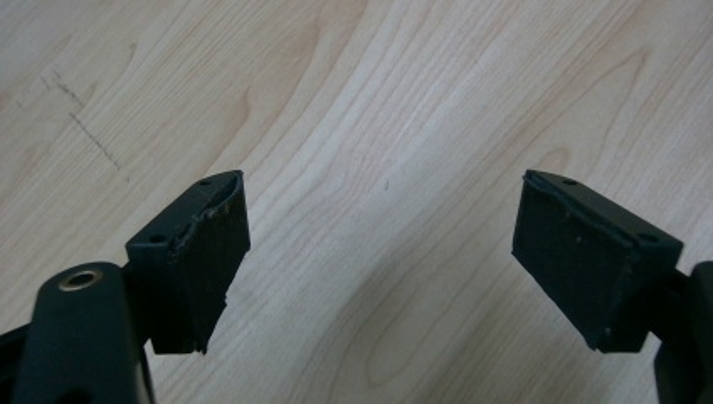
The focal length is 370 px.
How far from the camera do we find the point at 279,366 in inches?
4.92

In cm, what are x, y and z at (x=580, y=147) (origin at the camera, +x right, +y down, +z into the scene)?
(7.9, -1.9, 12.6)

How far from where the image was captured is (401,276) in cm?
12.6

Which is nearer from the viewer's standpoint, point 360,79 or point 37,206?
point 360,79

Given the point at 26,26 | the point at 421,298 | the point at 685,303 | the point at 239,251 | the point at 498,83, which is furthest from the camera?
the point at 26,26

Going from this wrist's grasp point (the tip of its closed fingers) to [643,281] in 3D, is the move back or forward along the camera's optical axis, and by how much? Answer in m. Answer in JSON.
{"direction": "back", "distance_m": 0.046}

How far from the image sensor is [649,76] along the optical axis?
128 mm

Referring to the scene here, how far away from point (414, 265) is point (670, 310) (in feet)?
0.234

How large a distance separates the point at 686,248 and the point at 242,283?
0.480 ft

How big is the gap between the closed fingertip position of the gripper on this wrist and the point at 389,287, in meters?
0.026

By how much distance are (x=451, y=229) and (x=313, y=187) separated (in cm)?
5.6

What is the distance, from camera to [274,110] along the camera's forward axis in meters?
0.167

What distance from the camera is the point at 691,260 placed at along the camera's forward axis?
0.106 m

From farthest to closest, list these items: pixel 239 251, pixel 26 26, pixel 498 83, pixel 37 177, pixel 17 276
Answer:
pixel 26 26 → pixel 37 177 → pixel 17 276 → pixel 498 83 → pixel 239 251

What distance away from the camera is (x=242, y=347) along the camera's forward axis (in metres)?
0.131

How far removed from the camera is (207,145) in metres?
0.170

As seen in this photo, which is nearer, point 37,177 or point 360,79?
point 360,79

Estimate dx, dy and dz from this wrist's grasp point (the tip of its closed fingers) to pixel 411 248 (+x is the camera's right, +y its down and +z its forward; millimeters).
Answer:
(9, 10, 16)

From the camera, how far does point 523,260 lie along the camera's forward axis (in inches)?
3.78

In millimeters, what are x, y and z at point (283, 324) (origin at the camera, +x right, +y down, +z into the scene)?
(-26, 44, 130)

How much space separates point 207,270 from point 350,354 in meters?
0.062

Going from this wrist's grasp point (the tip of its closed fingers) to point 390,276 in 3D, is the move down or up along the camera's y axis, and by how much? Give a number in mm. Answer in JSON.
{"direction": "down", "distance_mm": 20}

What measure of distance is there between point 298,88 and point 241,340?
0.110 meters

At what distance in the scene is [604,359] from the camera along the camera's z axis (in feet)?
0.337

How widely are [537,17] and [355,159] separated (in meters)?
0.095

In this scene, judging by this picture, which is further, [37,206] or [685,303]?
[37,206]

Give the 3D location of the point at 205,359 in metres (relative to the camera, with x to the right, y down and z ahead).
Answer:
(-0.054, 0.058, 0.132)
